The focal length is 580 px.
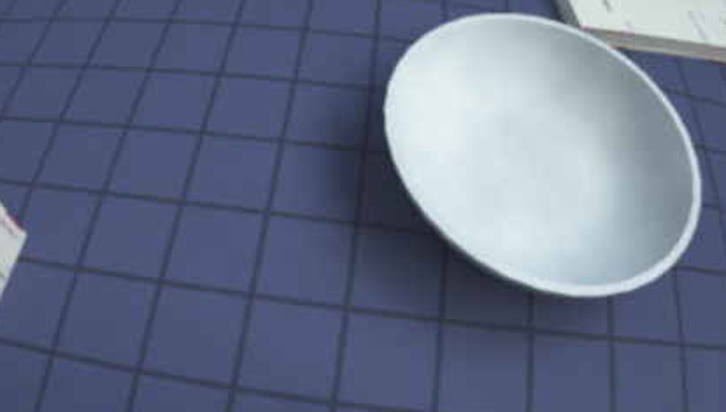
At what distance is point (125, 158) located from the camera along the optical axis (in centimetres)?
20.0

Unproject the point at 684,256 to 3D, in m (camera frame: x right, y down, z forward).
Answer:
(0.125, 0.018, 0.201)

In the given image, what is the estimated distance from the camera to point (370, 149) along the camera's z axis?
0.21 m

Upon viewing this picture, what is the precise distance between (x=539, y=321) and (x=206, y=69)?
15.9cm

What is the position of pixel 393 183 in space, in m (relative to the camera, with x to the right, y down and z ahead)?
(0.011, -0.008, 0.204)

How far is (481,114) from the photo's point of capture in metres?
0.22

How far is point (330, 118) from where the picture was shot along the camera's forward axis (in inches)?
8.52

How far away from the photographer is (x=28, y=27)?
0.23 m

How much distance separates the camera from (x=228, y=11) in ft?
0.80

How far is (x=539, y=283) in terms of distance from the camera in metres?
0.16

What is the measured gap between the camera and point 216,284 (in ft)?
0.59
